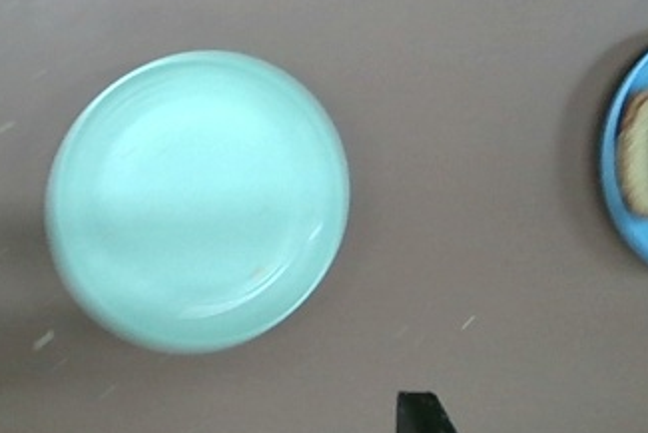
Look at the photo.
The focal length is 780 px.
**Planning a pinch grasp: is the blue plate at (198, 196) narrower than the 40 cm finger gap? (Y/N)**
Y

**What's the depth to the blue plate at (198, 196)?**
around 53.3 cm

